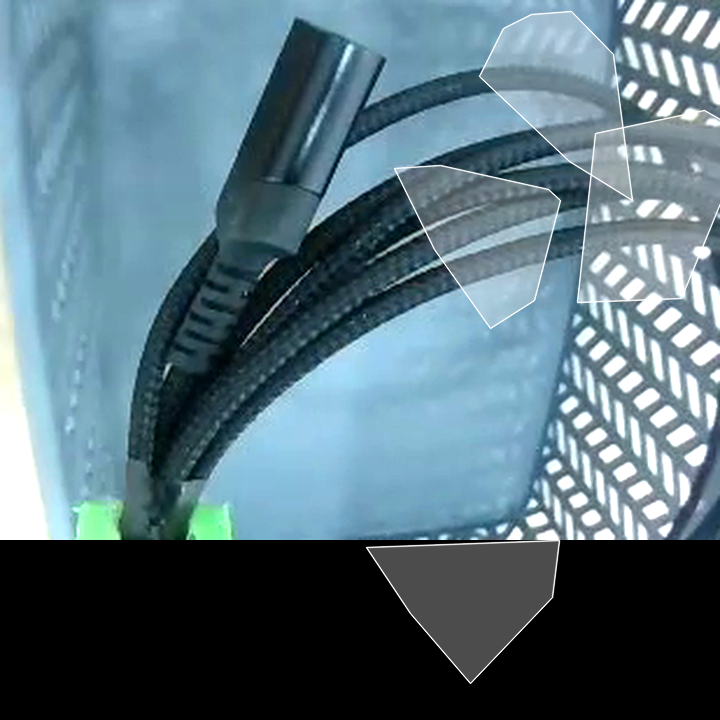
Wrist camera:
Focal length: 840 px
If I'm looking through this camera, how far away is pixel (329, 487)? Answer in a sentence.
Pixel (329, 487) sits about 375 mm away.
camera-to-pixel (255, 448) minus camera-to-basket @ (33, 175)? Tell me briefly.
179 mm farther.
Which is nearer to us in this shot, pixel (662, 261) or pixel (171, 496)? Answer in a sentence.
The closer one is pixel (171, 496).
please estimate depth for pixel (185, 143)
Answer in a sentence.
I'd estimate 292 mm.
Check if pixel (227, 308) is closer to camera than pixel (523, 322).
Yes
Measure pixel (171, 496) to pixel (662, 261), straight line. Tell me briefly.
About 225 mm, straight-line.
